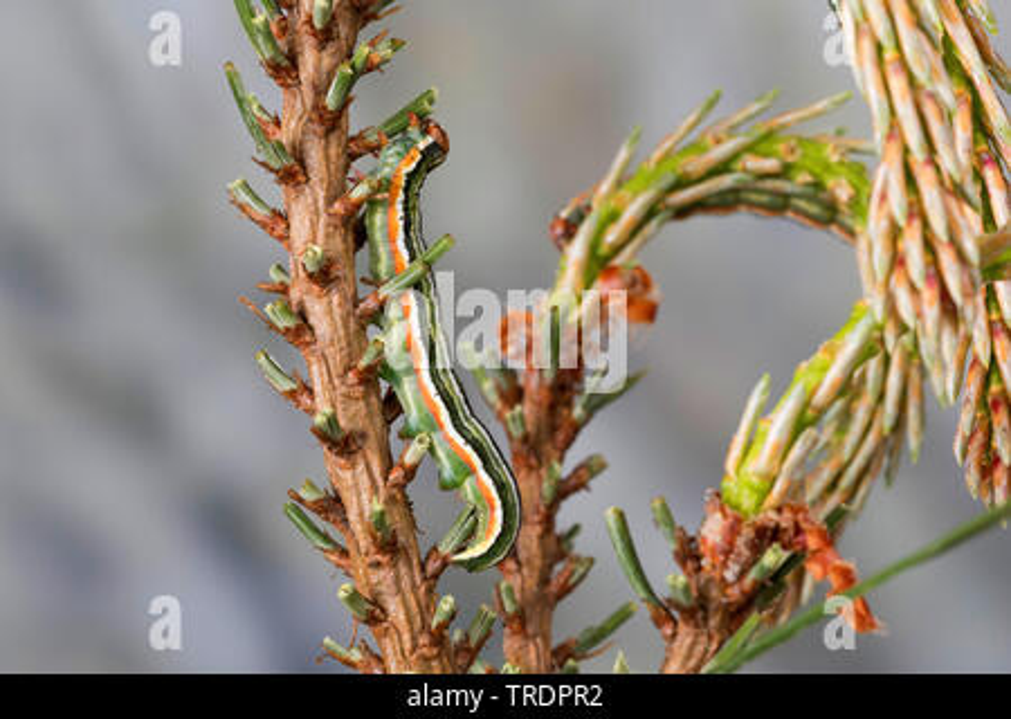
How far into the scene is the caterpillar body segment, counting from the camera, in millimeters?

129

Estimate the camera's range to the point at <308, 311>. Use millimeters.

124

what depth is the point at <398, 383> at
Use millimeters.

129

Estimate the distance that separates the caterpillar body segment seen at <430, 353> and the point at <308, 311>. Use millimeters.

10

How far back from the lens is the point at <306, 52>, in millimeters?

126

